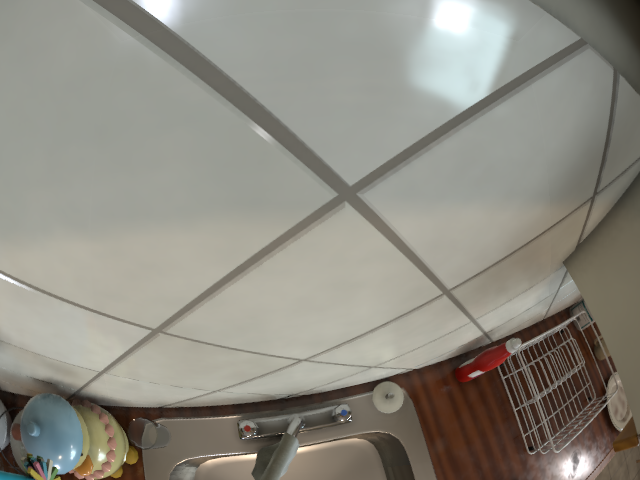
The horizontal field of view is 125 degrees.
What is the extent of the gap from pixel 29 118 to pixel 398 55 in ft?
0.477

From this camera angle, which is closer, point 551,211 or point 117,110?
point 117,110

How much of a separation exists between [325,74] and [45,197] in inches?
5.43

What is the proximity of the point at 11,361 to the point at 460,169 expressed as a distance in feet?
1.940

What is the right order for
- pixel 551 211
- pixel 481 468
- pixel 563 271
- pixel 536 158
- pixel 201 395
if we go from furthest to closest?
pixel 481 468 > pixel 201 395 > pixel 563 271 > pixel 551 211 > pixel 536 158

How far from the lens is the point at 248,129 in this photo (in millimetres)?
104

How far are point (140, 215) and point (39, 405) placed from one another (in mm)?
498

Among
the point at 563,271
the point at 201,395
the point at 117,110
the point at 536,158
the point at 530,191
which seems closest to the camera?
the point at 117,110

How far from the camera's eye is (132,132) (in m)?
0.090

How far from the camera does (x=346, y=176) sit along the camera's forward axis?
13.4cm

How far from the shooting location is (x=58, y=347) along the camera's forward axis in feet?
0.711

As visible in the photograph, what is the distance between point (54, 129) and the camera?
7.6 centimetres

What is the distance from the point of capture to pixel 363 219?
0.163 meters

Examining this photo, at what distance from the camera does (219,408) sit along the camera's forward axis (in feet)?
1.818

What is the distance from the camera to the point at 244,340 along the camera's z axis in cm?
26.4

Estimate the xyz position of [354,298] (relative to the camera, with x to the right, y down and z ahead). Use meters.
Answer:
(0.029, 0.048, 0.239)

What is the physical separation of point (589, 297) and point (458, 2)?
43.0cm

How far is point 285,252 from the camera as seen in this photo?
169 mm

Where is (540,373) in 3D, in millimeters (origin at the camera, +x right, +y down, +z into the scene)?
(690, 418, 671)

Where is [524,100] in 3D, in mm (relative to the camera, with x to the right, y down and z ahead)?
(104, -71, 113)

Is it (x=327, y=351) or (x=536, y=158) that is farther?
(x=327, y=351)

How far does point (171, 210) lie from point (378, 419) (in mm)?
655

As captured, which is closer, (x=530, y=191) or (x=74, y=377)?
(x=530, y=191)
